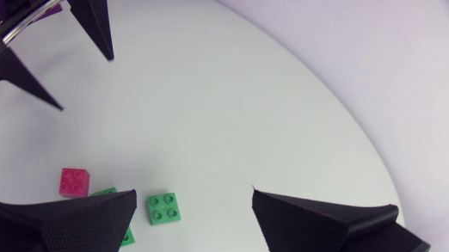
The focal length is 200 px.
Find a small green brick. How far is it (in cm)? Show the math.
Position in the image: (163, 207)
Endpoints: (147, 211), (177, 205)
Apparent size = √((177 - 147)² + (211 - 205)²) = 31 px
Real size ≈ 3.2 cm
Depth = focal length × real size / apparent size = 200 × 3.2 / 31 = 20.6 cm
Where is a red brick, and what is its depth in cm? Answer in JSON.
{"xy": [74, 181], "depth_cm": 18.3}
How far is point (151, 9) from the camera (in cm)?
45.5
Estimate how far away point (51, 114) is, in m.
0.231
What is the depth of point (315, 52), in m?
0.459
